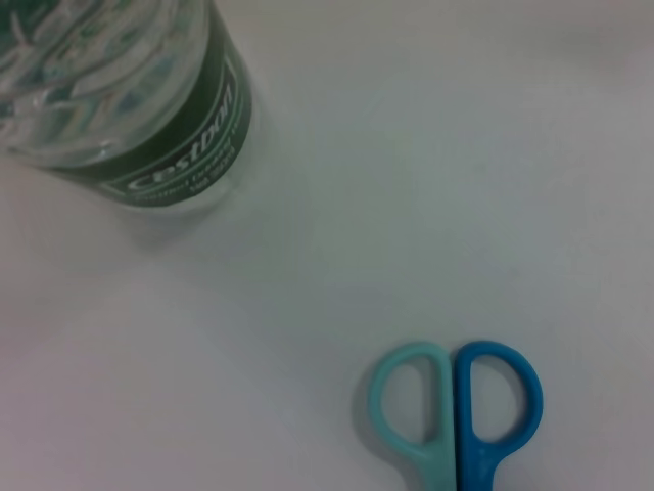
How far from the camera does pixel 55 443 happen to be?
201 millimetres

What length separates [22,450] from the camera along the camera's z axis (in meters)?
0.202

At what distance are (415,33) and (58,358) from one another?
0.157 metres

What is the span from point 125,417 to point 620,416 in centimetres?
15.4

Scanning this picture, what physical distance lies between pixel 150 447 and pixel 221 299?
0.052 m

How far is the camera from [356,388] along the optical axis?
197 millimetres

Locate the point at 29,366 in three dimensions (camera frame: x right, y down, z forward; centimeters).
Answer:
(-9.4, 3.8, 20.4)

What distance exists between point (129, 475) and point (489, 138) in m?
0.157

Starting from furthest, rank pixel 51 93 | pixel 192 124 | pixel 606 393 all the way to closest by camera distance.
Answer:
pixel 606 393, pixel 192 124, pixel 51 93

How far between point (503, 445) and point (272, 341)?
7.7 centimetres

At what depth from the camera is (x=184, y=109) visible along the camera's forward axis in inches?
5.02

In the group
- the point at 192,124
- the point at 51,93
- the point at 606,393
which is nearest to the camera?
the point at 51,93

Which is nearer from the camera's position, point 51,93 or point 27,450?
point 51,93

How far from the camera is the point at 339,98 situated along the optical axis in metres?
0.205

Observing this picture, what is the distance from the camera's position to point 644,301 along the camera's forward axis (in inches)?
7.61

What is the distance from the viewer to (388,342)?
0.197m

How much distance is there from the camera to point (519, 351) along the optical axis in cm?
19.5

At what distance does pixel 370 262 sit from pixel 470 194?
0.038 m

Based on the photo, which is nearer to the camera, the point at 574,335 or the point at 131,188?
the point at 131,188

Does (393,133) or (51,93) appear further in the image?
(393,133)

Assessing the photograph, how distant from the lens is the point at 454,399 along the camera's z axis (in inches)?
7.64

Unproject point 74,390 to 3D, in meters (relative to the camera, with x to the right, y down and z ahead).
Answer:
(-0.079, 0.046, 0.202)

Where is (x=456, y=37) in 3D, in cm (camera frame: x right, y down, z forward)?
(4.4, -6.9, 20.4)
